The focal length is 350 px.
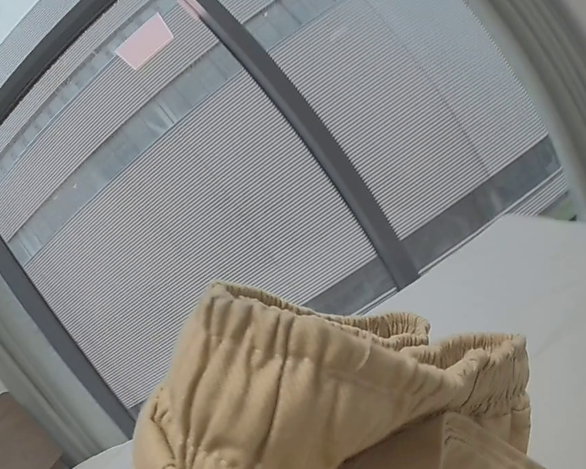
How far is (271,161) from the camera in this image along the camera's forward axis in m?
1.43

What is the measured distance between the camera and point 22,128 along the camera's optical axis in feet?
4.40

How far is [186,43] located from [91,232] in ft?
2.95

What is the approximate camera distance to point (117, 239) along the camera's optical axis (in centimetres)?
141.6

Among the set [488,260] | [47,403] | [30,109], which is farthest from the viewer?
[30,109]

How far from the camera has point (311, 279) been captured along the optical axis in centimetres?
146.8

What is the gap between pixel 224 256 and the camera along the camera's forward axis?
144.3 centimetres

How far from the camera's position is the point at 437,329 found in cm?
83.1

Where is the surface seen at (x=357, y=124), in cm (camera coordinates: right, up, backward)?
(24.6, 40.0, -135.7)

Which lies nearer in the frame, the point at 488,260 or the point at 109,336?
the point at 488,260

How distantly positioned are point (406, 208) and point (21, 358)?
169.2cm

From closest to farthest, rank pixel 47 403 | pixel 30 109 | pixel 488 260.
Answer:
1. pixel 488 260
2. pixel 47 403
3. pixel 30 109

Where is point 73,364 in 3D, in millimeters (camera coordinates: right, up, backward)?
(-951, -559, -1292)

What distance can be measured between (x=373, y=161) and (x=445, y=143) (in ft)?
0.94

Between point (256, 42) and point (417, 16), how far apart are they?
62.2 cm

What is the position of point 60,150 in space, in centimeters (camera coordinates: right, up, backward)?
(-99.2, 42.3, -136.6)

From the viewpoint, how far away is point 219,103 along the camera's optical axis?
1392 millimetres

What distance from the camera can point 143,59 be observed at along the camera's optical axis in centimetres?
134.5

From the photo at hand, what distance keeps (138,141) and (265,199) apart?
571 mm

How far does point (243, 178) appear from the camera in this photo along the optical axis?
4.674 ft

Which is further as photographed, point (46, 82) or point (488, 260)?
point (46, 82)

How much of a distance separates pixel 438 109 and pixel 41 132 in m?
1.64
